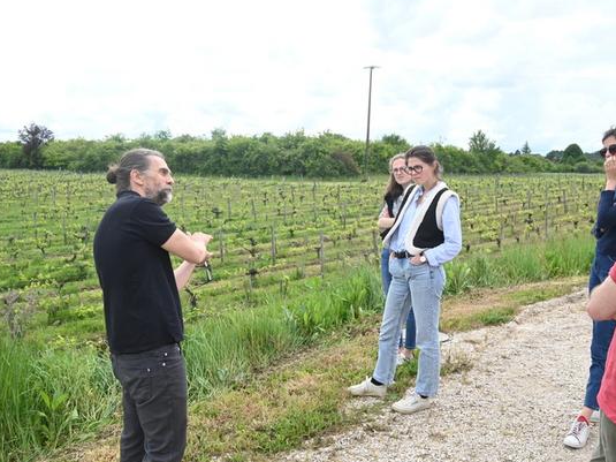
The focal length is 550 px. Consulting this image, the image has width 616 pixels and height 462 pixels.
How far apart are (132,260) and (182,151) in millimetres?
62697

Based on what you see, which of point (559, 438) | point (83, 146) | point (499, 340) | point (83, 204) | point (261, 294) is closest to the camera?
point (559, 438)

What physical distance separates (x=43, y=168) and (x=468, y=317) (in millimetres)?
70598

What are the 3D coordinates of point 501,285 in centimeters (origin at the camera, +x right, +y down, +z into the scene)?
(306, 86, 869)

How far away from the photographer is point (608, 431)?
6.67ft

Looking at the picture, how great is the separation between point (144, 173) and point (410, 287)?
2.18 m

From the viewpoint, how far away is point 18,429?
3.79 meters

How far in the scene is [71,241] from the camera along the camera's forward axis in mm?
15574

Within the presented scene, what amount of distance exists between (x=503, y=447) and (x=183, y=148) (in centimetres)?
6255

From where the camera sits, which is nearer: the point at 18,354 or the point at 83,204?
the point at 18,354

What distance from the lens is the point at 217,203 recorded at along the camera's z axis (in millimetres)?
25796

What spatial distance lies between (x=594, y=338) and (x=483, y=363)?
1.72 m

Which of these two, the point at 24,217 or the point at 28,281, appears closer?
the point at 28,281

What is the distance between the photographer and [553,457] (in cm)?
346

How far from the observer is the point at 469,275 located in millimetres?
8685

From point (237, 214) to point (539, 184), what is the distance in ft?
78.3

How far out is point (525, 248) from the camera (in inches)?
410

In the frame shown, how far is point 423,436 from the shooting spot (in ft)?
12.3

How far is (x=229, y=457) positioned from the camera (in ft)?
11.5

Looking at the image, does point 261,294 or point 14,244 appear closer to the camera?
point 261,294

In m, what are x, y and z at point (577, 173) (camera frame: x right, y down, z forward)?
(28.06, -5.99, 57.24)

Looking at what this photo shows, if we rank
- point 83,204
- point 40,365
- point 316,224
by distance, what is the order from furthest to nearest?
point 83,204
point 316,224
point 40,365

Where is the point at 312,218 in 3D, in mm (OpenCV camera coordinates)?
(174, -467, 20375)
